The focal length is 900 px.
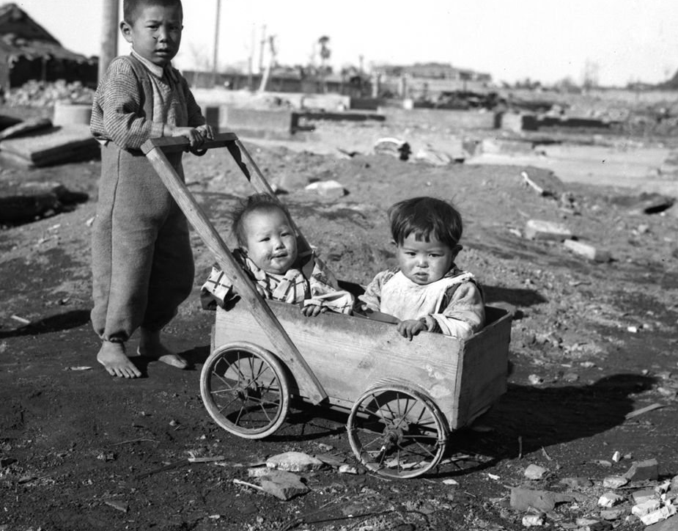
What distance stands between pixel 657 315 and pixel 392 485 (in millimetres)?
4596

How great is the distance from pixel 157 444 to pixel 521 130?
21.0 m

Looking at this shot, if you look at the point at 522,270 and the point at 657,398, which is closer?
the point at 657,398

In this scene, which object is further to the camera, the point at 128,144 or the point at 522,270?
the point at 522,270

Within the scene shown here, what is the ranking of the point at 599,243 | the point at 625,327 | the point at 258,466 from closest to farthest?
the point at 258,466
the point at 625,327
the point at 599,243

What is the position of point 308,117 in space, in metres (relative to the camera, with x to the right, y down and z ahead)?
(-0.67, -3.31, 20.07)

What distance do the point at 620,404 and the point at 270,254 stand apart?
2.38 metres

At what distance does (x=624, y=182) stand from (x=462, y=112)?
38.2ft

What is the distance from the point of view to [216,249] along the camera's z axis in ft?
13.1

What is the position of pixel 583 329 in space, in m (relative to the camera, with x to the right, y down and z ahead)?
(1.86, 0.49, 6.96)

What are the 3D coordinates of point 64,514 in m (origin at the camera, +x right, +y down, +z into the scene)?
(-1.03, 0.93, 3.40)

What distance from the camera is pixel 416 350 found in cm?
374

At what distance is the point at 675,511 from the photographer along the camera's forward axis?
11.6ft

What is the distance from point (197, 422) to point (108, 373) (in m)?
0.85

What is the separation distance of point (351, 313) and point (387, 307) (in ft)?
0.71

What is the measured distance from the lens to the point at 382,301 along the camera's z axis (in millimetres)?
4225

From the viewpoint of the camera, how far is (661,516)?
3.51 m

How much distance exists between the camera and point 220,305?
13.8 feet

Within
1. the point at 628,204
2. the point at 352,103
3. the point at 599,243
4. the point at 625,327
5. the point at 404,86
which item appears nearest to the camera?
the point at 625,327

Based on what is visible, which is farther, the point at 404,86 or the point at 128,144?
the point at 404,86

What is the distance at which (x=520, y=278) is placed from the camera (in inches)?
313

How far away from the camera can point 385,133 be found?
1749 centimetres

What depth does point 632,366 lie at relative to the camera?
6194mm
